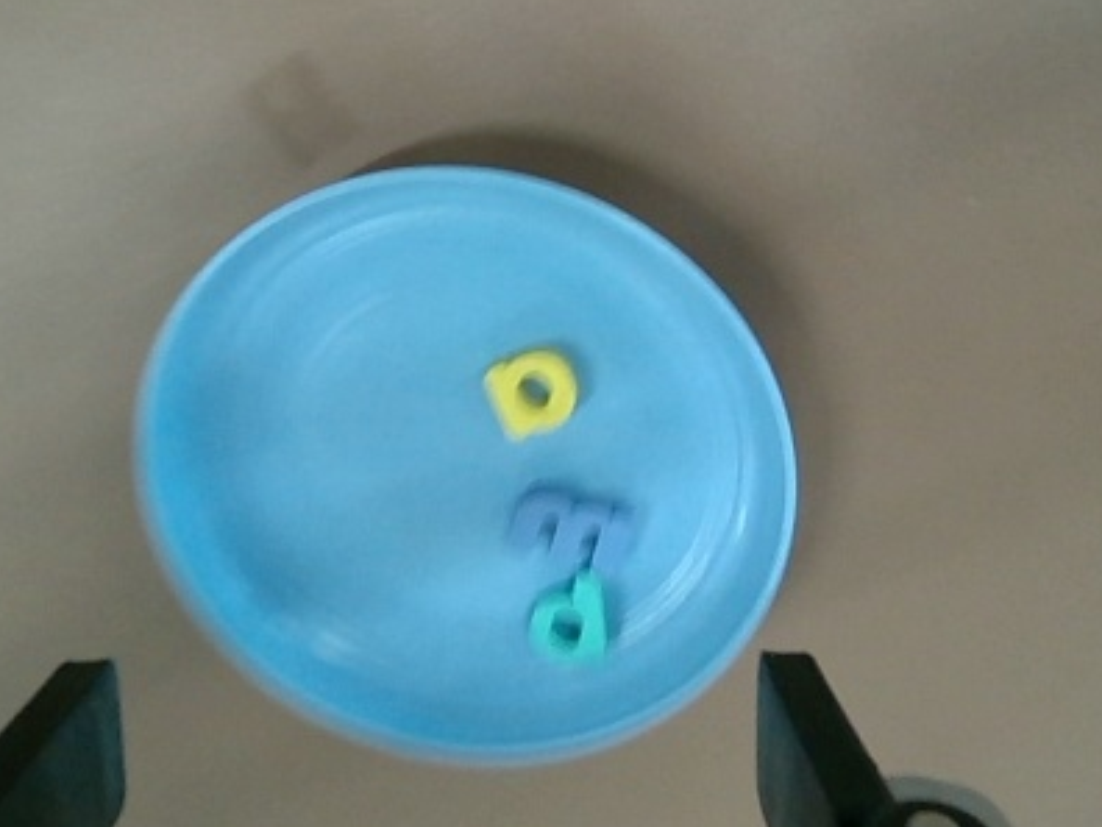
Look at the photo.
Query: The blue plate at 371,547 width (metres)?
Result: 0.196 metres
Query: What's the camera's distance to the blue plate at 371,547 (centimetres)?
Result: 35.3 centimetres
